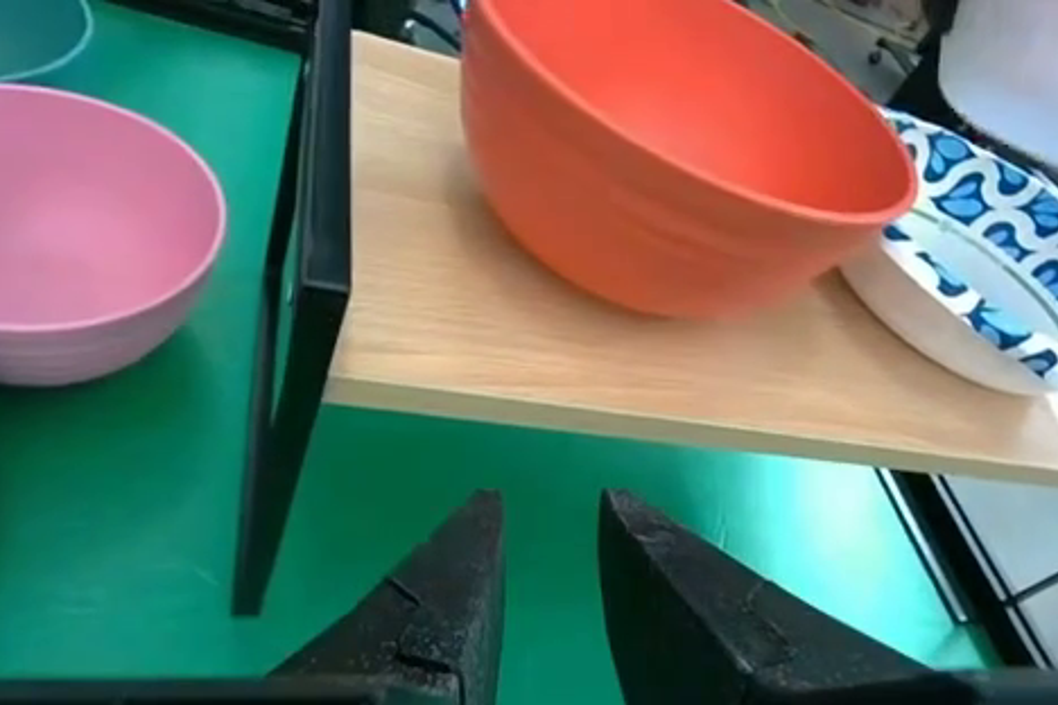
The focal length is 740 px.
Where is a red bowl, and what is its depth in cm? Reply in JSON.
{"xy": [686, 172], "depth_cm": 17.3}
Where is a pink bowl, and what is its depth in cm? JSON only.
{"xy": [12, 211], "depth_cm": 34.2}
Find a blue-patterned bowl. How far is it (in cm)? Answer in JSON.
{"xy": [995, 279], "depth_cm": 36.3}
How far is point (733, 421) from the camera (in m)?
0.23
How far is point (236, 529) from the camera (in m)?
0.31
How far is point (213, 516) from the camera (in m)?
0.31
